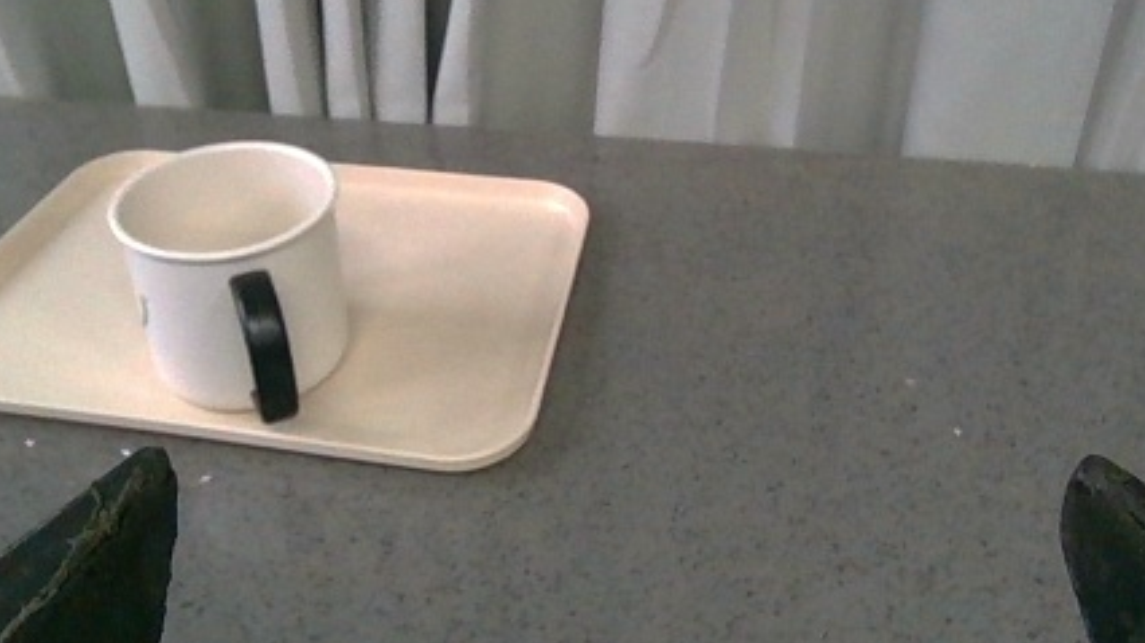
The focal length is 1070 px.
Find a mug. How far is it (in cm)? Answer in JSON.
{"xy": [253, 313], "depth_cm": 40.7}
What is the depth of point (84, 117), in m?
0.721
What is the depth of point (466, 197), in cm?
61.7
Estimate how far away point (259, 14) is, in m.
0.681
